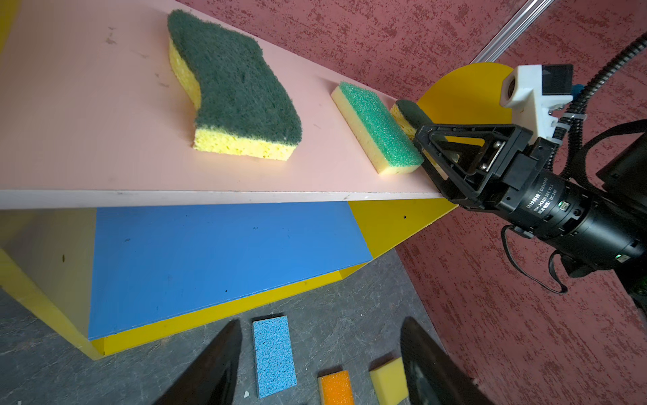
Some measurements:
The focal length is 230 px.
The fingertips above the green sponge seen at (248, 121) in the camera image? No.
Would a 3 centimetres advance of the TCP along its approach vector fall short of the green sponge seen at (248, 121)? Yes.
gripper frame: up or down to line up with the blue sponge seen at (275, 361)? In the end effector's frame, pointing straight at the blue sponge seen at (275, 361) requires the gripper to move down.
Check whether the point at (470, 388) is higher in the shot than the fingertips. No.
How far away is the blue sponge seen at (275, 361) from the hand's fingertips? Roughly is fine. The distance from the fingertips to the blue sponge seen at (275, 361) is 44 centimetres.
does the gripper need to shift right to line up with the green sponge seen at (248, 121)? No.
